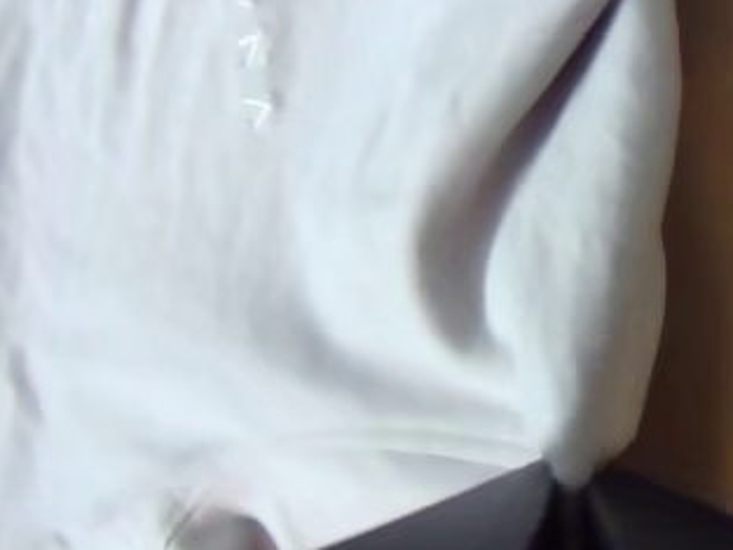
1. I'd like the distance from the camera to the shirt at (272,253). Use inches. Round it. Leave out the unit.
8
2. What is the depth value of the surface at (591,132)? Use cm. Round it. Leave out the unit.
13
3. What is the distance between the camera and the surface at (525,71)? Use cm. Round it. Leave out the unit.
13
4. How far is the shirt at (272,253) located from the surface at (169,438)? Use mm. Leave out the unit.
73
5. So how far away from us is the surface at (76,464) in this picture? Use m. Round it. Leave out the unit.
0.28
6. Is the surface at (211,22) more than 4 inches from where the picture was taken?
yes
